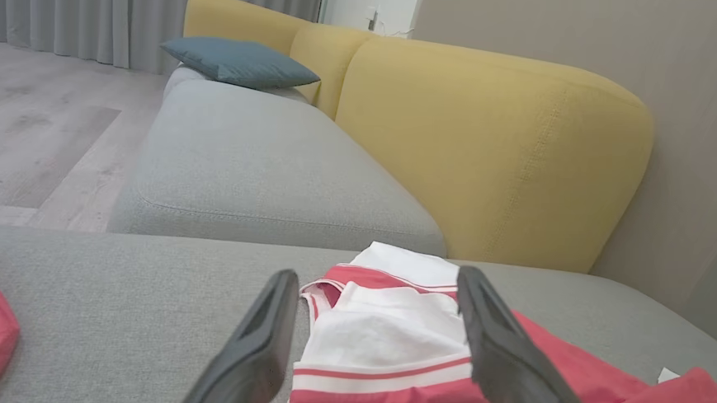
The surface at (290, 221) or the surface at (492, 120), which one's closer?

surface at (290, 221)

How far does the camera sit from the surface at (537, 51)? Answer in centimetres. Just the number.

114.2

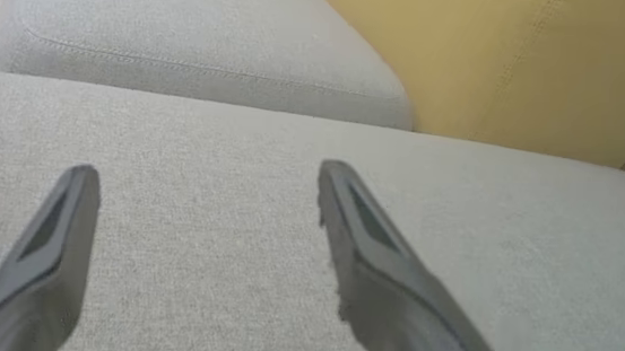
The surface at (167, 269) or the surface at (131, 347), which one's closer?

surface at (131, 347)

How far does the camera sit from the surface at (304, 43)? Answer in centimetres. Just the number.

75.1

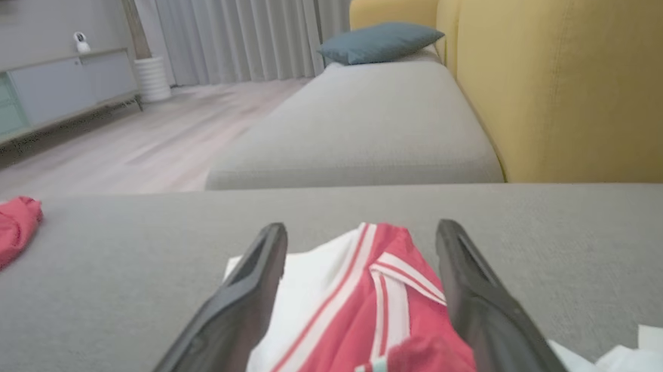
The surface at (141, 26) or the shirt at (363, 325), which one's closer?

shirt at (363, 325)

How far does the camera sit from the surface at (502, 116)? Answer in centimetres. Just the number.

67.4

